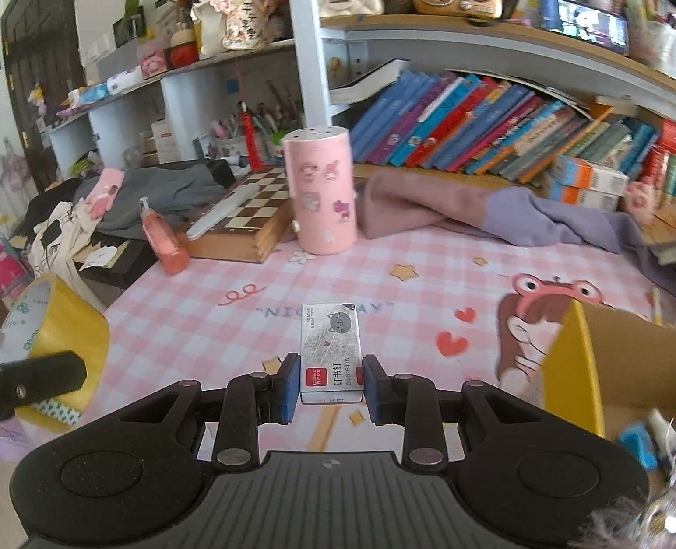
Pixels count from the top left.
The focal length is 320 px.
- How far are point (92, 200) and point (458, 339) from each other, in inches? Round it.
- 30 in.
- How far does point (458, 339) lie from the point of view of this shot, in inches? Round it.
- 12 in.
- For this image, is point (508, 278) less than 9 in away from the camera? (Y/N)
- N.
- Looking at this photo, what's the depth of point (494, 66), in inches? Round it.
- 20 in.
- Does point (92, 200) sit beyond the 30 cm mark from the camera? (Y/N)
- Y.
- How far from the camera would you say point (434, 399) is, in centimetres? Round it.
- 8 cm.
